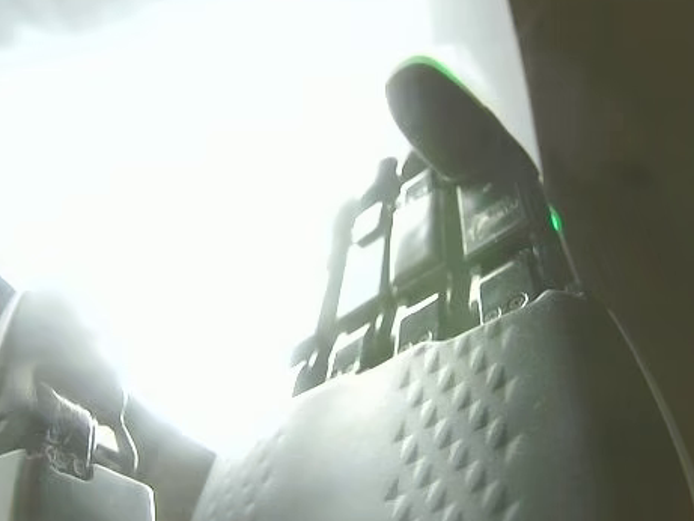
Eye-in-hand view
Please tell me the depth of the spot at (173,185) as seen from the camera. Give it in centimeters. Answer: About 46.5 cm.
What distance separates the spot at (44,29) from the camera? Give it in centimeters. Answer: Its depth is about 39.9 cm.
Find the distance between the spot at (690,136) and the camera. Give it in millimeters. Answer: Roughly 272 mm.
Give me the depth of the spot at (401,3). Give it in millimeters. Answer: It's roughly 265 mm from the lens.
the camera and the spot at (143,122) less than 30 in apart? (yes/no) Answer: yes
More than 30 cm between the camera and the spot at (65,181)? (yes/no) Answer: yes
